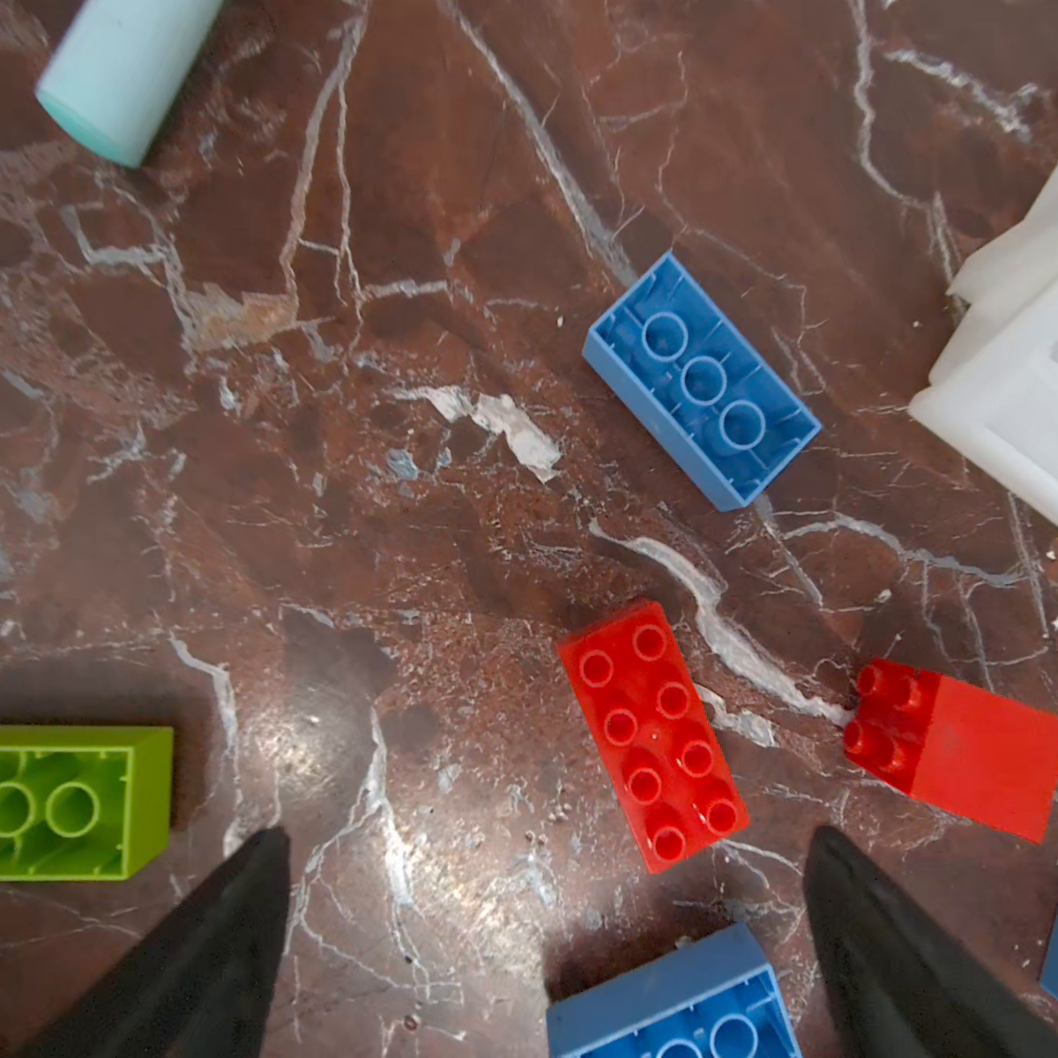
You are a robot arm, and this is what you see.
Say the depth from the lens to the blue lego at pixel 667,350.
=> 17.6 cm
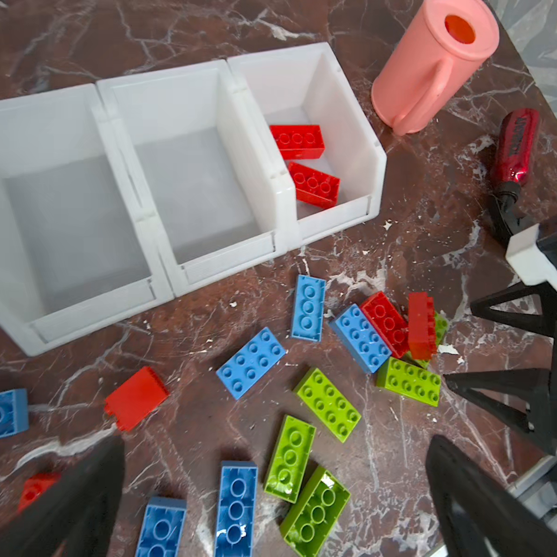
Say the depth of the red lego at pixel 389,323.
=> 34.5 cm
